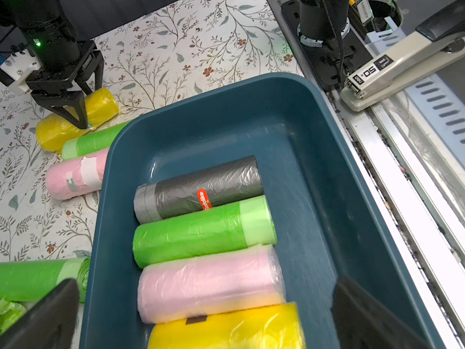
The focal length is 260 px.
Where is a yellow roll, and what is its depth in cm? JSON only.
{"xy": [253, 341], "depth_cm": 19.0}
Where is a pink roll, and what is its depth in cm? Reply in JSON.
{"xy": [232, 281], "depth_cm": 21.1}
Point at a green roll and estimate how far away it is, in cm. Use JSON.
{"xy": [235, 225], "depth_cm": 24.2}
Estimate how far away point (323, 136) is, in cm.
25.0
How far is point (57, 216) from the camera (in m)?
0.378
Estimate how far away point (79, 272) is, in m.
0.280
